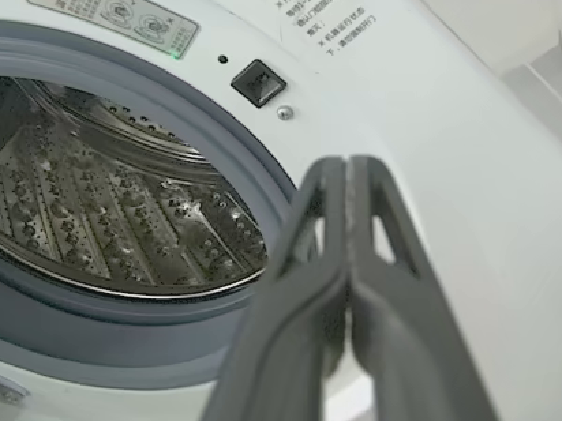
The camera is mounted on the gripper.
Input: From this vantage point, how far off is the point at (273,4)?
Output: 297 millimetres.
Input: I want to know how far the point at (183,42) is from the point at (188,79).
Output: Straight line: 23 millimetres.
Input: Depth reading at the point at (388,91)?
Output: Its depth is about 321 millimetres.
